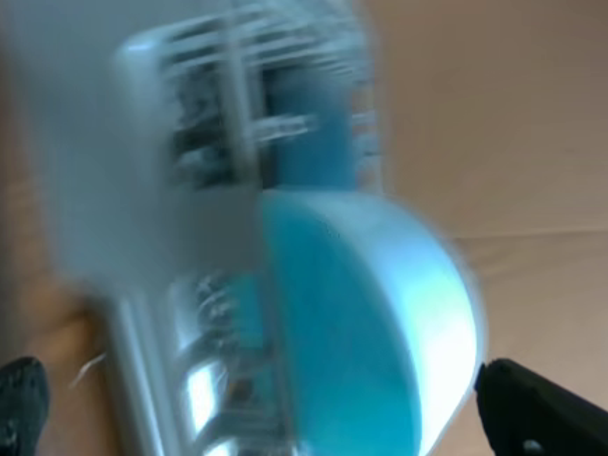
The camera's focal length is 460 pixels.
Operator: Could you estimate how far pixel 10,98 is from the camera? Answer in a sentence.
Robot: The z-distance from the camera to pixel 10,98 is 0.177 m.
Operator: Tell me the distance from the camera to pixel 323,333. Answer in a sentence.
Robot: As far as I can tell, pixel 323,333 is 0.164 m from the camera.
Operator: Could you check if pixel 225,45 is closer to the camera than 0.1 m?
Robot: no
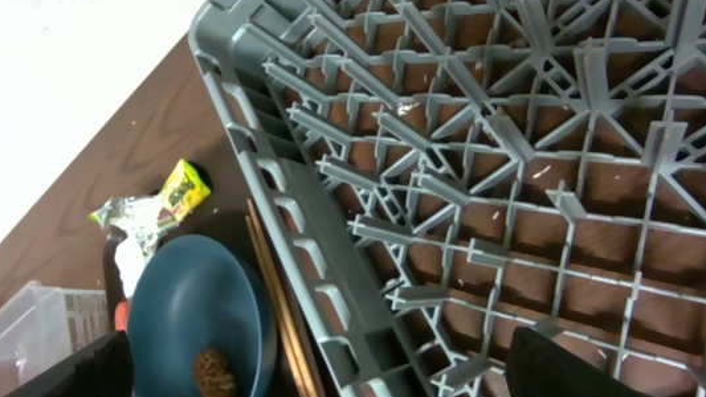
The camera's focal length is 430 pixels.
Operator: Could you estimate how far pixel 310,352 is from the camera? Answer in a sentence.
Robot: The z-distance from the camera to pixel 310,352 is 0.380 m.
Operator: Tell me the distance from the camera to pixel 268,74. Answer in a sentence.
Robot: As far as I can tell, pixel 268,74 is 0.445 m from the camera.
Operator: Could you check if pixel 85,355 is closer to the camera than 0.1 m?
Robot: yes
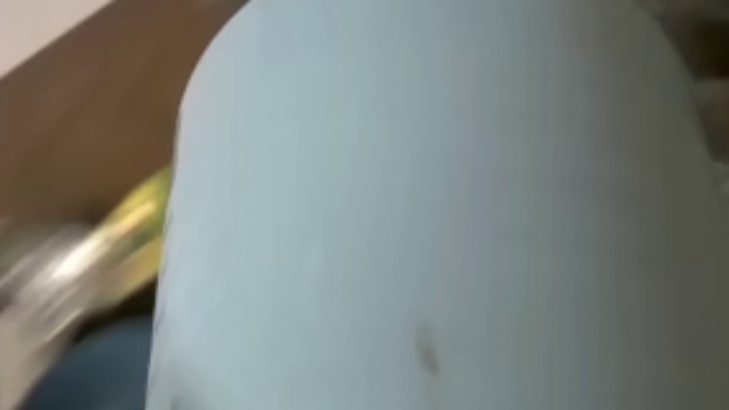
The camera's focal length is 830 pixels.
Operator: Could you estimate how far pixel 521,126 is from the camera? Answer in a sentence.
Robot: The z-distance from the camera to pixel 521,126 is 0.075 m.
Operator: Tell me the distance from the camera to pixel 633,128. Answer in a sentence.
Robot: As far as I can tell, pixel 633,128 is 0.081 m from the camera.
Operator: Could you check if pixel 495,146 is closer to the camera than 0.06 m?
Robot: no
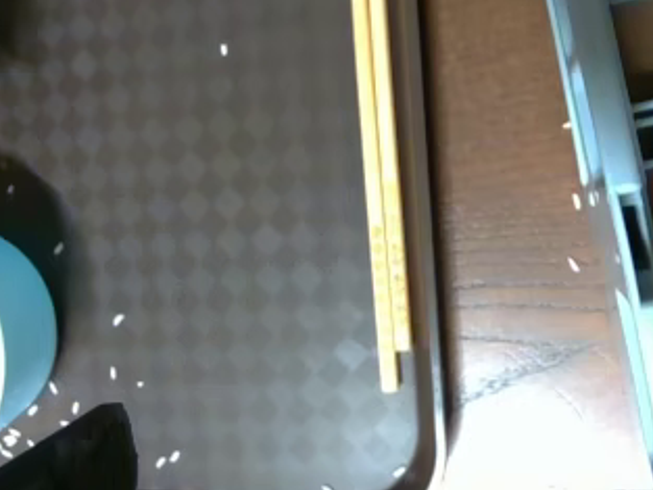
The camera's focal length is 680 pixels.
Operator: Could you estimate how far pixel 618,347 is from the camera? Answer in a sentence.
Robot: The z-distance from the camera to pixel 618,347 is 0.265 m.
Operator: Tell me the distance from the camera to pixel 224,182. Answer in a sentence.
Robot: As far as I can tell, pixel 224,182 is 0.317 m from the camera.
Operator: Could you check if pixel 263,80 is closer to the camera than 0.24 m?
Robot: no
